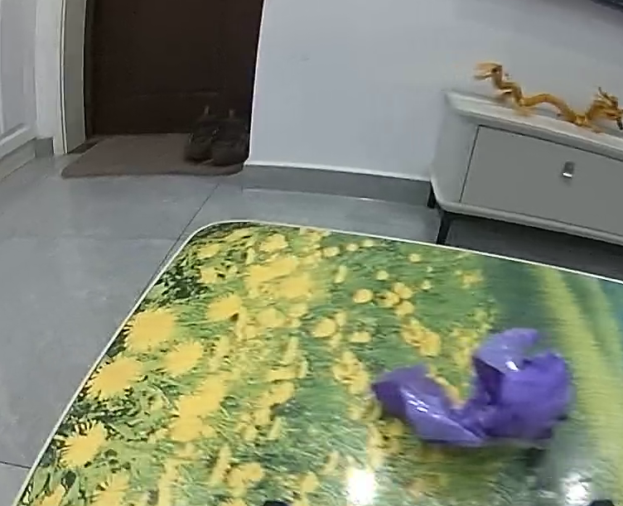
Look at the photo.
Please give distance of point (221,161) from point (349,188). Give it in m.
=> 0.50 m
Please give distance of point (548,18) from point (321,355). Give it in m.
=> 1.48 m
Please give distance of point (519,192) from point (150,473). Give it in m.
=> 1.31 m
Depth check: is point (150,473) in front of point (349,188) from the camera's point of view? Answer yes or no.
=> Yes
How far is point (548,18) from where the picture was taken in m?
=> 1.33 m
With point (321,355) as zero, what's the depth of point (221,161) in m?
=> 1.57 m
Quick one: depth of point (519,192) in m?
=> 1.32 m
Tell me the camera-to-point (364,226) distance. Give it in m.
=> 1.52 m
